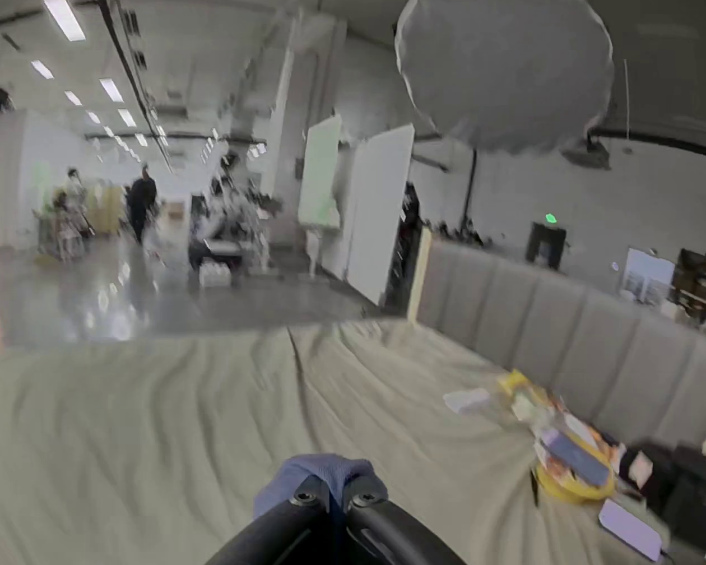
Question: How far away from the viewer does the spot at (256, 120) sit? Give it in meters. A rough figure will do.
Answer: 6.57 meters

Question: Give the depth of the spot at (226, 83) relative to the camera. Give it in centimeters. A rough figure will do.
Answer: 624 centimeters

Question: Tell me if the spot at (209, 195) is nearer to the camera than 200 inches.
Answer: yes

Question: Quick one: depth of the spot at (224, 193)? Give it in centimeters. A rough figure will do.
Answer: 367 centimeters

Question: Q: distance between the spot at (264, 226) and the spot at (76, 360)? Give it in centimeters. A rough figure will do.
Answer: 371 centimeters

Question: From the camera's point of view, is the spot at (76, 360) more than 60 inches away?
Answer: no

